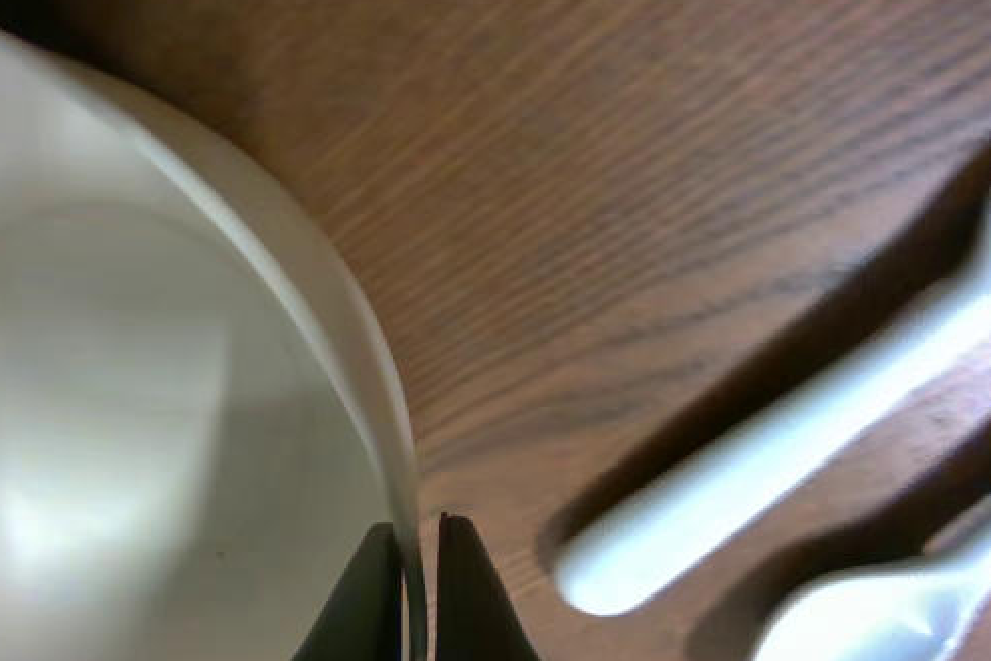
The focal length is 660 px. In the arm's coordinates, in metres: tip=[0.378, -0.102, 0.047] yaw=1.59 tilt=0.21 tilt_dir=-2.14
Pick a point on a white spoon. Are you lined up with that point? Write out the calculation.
White spoon: at (657, 533)
Going straight down, the gripper lands at: (447, 397)
Offset right in the picture ≈ 0.047 m
Offset up in the picture ≈ -0.024 m
Picture right, in the arm's axes = (cos(yaw), sin(yaw)) = (cos(1.59), sin(1.59)) = (-0.019, 1.000)
Picture up, in the arm's axes = (-sin(yaw), cos(yaw)) = (-1.000, -0.019)
Move = offset right · picture right + offset up · picture up = 0.047 · (-0.019, 1.000) + (-0.024) · (-1.000, -0.019) = (0.023, 0.047) m
New position = tip + move = (0.378, -0.102) + (0.023, 0.047) = (0.401, -0.055) m
Length of the move = √(0.023² + 0.047²) = 0.052 m
Lined up (within 0.02 m)? 0.052 ≥ 0.02, so no
